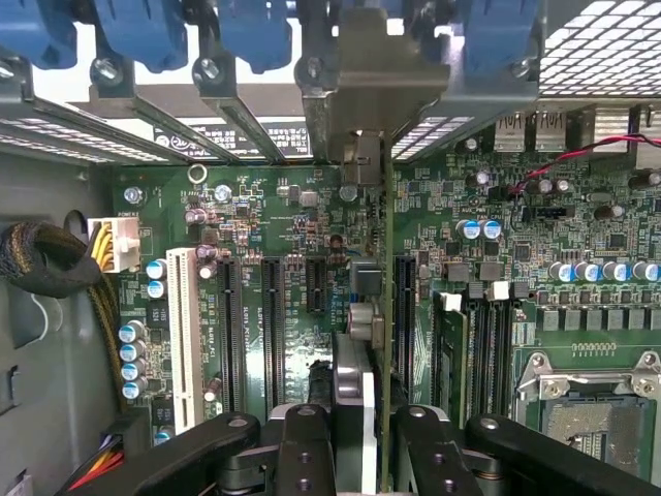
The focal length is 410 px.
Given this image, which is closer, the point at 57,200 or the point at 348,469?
the point at 348,469

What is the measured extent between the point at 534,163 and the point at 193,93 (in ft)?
0.53

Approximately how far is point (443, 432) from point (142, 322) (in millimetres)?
153

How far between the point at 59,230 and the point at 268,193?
84mm

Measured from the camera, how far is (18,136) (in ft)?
0.37

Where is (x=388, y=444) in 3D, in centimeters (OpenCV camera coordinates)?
(1.6, 5.2, 11.0)

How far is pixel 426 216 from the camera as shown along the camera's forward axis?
19.0 cm

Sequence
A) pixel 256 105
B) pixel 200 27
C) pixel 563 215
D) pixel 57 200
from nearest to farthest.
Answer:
pixel 200 27, pixel 256 105, pixel 57 200, pixel 563 215

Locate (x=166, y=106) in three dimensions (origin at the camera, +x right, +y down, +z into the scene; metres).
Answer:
(-0.037, -0.033, 0.093)

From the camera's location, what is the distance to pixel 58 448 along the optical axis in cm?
16.0

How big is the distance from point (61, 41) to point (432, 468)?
105mm

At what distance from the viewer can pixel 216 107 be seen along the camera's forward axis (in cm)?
9.0

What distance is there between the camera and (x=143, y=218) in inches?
7.41

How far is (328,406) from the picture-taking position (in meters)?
0.12

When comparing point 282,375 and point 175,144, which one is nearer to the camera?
point 175,144

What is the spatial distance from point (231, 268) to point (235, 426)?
0.318 ft

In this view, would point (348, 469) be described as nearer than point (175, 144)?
Yes

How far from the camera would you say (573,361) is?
7.78 inches

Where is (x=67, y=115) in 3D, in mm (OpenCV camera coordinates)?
(-62, -32, 95)

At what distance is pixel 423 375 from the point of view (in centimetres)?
19.7

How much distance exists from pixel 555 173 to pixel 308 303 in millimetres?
130

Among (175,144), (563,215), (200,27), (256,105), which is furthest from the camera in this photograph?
(563,215)

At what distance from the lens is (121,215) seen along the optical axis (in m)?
0.19
